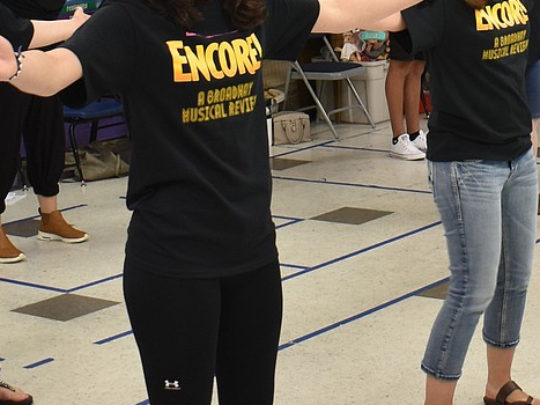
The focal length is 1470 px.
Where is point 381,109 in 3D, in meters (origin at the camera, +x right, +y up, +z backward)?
(0.74, 0.62, -9.76)

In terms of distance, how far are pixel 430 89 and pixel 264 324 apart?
1.23 m

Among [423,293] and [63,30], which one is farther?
[423,293]

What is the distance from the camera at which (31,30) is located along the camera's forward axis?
4.45m

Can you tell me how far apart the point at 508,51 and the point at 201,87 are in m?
1.30

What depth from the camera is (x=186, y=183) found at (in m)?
2.90

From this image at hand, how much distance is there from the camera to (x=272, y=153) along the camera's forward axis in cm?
905

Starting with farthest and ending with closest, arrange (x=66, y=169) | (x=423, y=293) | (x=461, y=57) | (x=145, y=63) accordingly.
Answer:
(x=66, y=169)
(x=423, y=293)
(x=461, y=57)
(x=145, y=63)

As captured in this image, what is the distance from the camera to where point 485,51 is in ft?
12.6

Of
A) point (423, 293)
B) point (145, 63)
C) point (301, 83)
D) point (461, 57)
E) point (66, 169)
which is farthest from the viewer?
point (301, 83)

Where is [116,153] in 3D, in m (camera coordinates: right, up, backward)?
(-0.87, 0.28, -8.45)

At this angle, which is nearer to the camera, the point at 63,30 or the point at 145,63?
the point at 145,63

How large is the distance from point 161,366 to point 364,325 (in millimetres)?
2458

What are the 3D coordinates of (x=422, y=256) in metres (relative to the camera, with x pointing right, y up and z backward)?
(0.65, -0.23, -6.26)

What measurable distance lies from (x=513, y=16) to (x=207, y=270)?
1.46m

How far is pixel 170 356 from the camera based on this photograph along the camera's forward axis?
291 cm

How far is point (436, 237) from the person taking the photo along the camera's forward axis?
658 cm

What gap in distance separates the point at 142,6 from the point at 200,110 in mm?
236

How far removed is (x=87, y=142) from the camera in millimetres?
8623

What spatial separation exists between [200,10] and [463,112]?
1138 mm

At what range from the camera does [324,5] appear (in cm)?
325

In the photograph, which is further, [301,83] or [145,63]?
[301,83]

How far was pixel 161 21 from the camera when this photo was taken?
9.50ft
